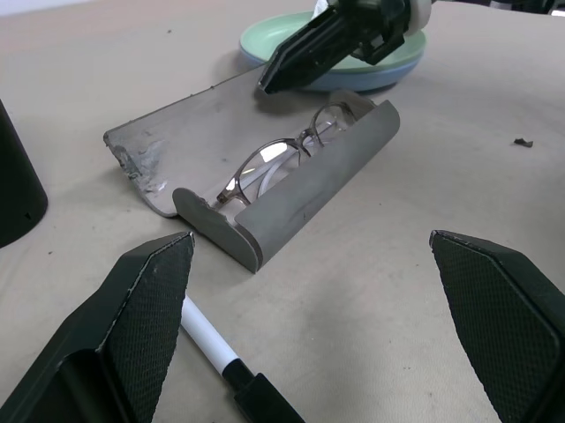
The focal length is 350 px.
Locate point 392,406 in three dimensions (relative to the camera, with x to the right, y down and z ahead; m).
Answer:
(0.041, 0.073, 0.131)

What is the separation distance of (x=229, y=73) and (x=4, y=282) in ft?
0.931

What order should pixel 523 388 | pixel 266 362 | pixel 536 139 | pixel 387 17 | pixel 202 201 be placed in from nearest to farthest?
1. pixel 523 388
2. pixel 266 362
3. pixel 202 201
4. pixel 387 17
5. pixel 536 139

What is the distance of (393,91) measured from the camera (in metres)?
0.331

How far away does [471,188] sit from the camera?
228 mm

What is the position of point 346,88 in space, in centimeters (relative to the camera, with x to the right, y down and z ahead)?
(5.7, -11.3, 31.1)

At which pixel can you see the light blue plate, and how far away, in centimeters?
(371, 78), 30.6 centimeters

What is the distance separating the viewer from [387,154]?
0.257m

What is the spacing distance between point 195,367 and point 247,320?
30mm

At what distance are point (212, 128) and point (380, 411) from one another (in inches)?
7.85

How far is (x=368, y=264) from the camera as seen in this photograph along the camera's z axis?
18.2 centimetres

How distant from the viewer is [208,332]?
5.74 inches

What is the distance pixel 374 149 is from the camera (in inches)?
9.24

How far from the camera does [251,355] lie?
14.6cm

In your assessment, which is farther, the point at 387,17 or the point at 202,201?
the point at 387,17

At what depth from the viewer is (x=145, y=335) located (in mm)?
71

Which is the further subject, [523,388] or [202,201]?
[202,201]

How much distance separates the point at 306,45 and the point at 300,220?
0.131m
